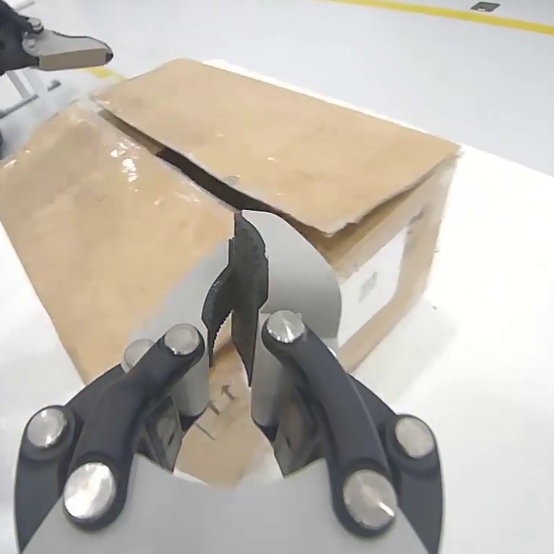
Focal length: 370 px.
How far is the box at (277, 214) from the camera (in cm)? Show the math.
Actual span ~ 31.2 cm
Opposite edges: (4, 226), (443, 207)
Apparent span = sqrt((443 - 4)**2 + (226 - 207)**2) = 439 px
Depth = focal length * actual span / apparent span = 370 * 31.2 / 439 = 26.3 cm
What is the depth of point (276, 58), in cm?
200.6
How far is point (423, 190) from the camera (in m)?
0.208
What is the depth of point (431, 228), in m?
0.249
